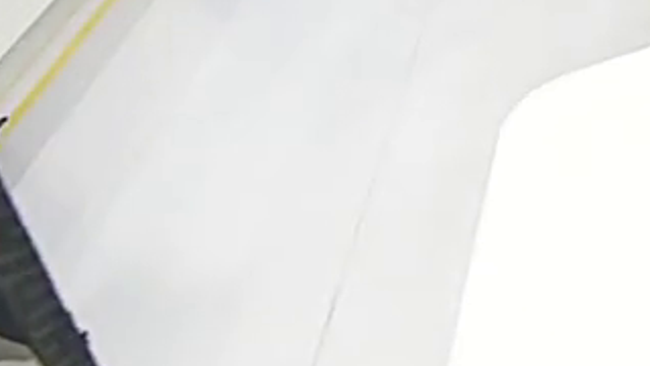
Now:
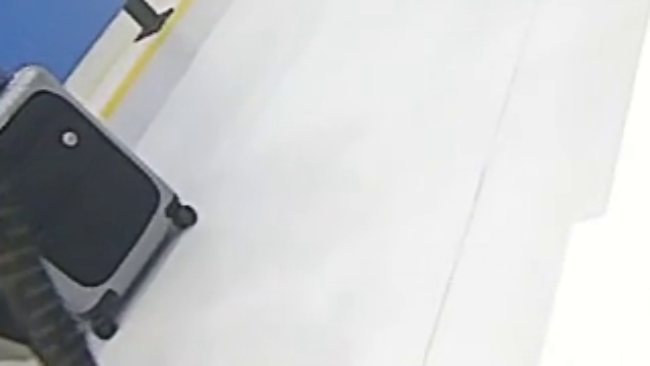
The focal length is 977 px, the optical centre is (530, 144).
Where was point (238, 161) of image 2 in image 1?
[66, 288]
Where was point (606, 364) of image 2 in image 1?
out of view
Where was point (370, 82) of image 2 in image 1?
[216, 200]
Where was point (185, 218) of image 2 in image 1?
hidden
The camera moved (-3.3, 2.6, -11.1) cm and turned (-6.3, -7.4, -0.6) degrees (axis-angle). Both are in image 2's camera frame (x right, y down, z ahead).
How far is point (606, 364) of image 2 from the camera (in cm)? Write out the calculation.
Same point in image 1: out of view, so can't triangulate
Estimated depth ≈ 52.9 cm
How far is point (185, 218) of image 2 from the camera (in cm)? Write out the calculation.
Same point in image 1: hidden, so can't triangulate
Estimated depth ≈ 234.8 cm
